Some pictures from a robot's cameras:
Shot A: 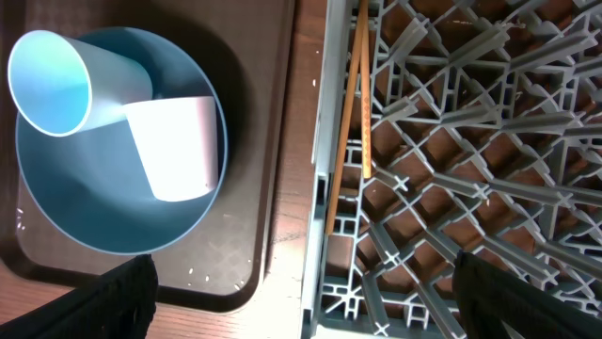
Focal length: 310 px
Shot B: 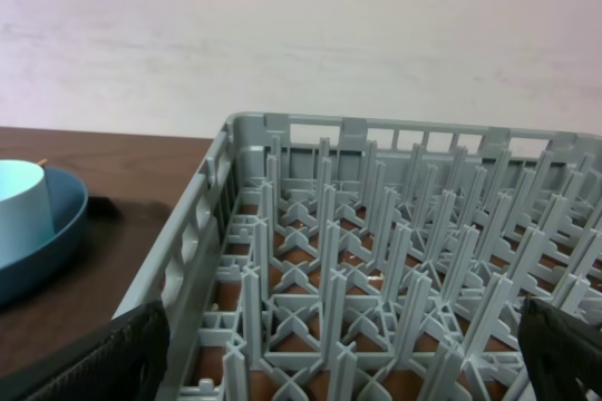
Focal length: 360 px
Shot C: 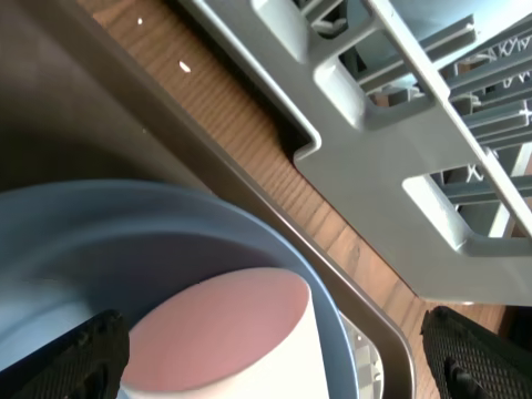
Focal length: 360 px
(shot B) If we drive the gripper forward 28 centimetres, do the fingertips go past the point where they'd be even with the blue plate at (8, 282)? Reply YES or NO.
YES
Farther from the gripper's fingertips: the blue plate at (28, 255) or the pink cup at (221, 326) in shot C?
the blue plate
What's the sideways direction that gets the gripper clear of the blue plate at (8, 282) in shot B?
right
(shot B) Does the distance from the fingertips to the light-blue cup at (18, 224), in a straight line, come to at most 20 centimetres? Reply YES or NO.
NO
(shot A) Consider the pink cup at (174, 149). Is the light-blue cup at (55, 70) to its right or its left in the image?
left
